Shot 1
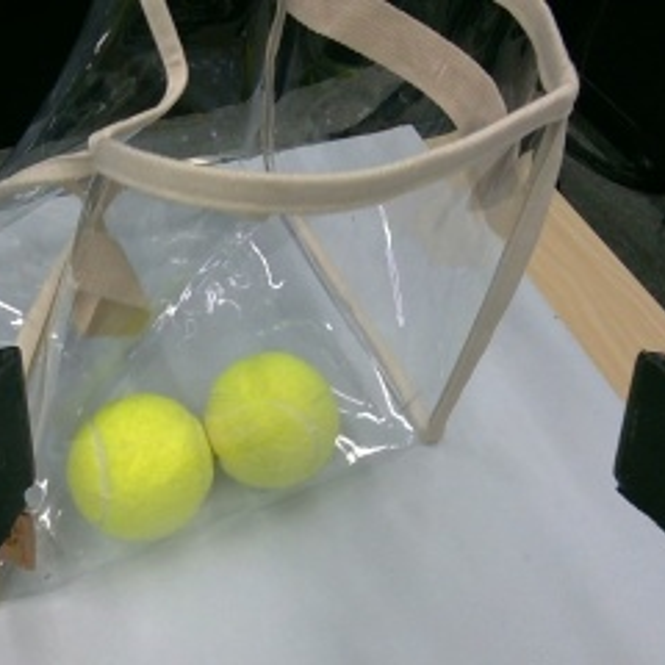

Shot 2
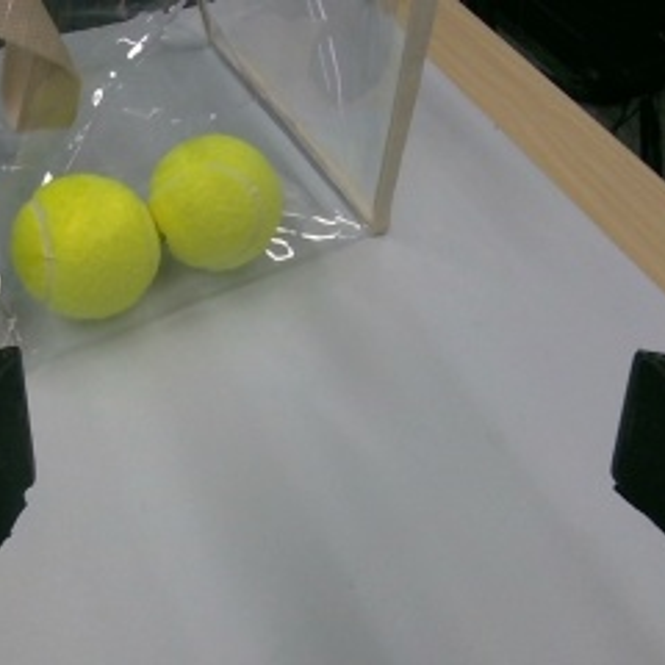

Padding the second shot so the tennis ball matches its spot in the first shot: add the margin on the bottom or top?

top

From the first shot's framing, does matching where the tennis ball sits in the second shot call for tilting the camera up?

no

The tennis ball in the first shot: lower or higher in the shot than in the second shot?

lower

